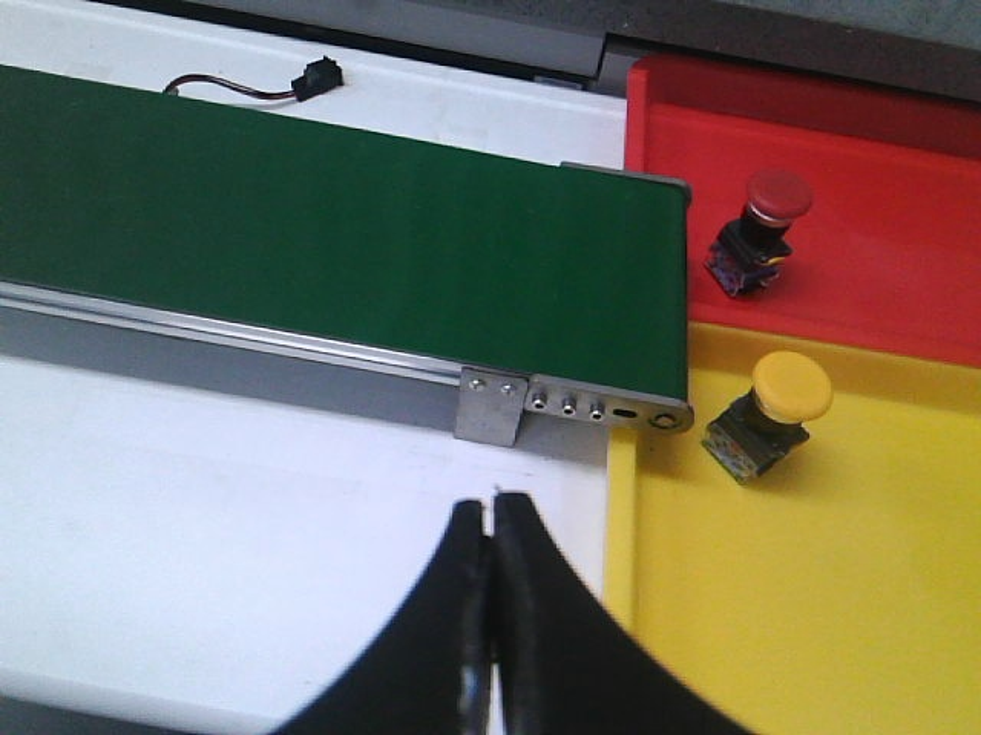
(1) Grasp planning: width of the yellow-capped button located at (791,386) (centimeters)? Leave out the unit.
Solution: 3.7
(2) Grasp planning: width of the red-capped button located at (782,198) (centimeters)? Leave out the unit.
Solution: 3.5
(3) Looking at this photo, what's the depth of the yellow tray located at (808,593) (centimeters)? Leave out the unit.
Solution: 38.1
